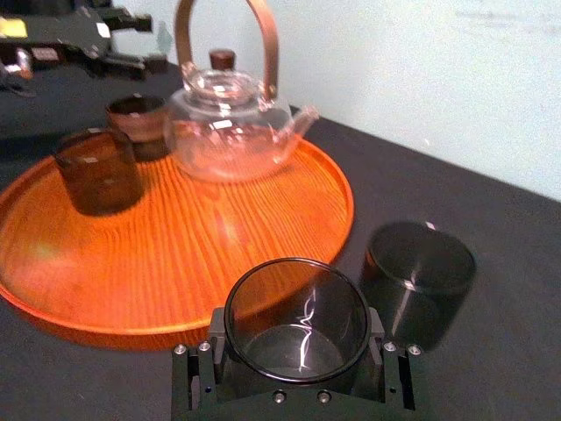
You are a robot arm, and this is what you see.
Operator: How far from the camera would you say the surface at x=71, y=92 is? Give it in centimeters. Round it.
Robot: 61 cm.
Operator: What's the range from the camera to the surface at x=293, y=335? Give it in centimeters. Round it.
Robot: 20 cm.
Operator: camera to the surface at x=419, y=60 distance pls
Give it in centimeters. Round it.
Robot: 42 cm.
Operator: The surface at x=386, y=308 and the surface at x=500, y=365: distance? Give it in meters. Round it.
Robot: 0.08 m.
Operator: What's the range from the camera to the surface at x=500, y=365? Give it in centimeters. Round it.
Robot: 22 cm.
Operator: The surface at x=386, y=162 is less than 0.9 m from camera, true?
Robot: Yes.
